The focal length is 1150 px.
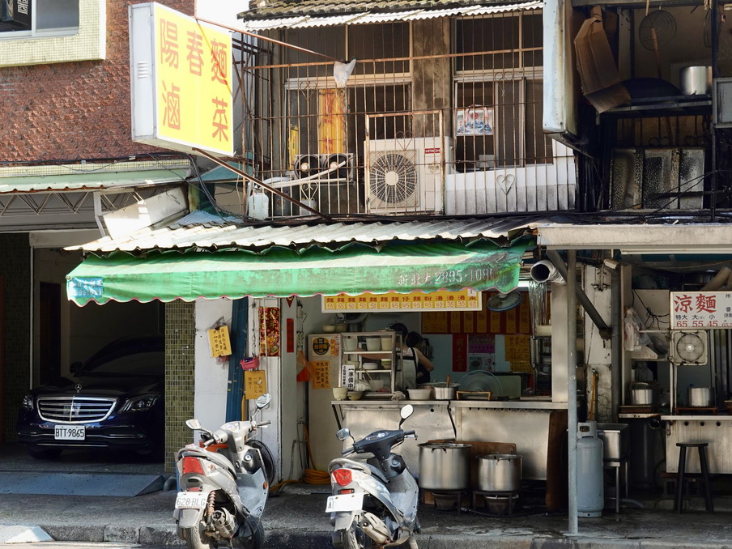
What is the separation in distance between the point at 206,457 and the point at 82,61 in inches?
250

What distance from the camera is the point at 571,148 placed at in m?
12.3

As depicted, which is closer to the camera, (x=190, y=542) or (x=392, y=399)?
(x=190, y=542)

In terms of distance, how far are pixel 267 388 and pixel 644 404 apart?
4.28 meters

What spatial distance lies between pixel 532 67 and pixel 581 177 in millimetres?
1471

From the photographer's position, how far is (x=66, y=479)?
14.1 meters

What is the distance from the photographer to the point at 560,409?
1236cm

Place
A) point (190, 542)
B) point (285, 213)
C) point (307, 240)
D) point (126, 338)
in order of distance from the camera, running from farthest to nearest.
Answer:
point (126, 338) → point (285, 213) → point (307, 240) → point (190, 542)

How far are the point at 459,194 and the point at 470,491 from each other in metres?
3.31

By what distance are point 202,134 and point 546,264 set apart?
3.92 meters

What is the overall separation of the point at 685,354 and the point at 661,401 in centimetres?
105

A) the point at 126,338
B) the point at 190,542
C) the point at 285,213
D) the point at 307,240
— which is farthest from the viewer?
the point at 126,338

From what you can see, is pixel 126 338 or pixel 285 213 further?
pixel 126 338

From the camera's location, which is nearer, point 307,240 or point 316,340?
point 307,240

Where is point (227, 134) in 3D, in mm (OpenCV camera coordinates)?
(-1508, -1525, 12495)

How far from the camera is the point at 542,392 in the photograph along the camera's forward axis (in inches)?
513

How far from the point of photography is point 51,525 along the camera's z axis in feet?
37.9

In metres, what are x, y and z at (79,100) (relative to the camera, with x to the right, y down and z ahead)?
(-3.54, -2.16, 14.19)

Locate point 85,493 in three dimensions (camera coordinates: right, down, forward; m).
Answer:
(-3.34, 2.61, 13.61)

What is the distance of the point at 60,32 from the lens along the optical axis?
566 inches

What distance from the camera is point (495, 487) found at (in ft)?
38.9

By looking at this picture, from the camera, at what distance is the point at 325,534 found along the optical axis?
10.9 m

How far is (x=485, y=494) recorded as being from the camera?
12.0 m
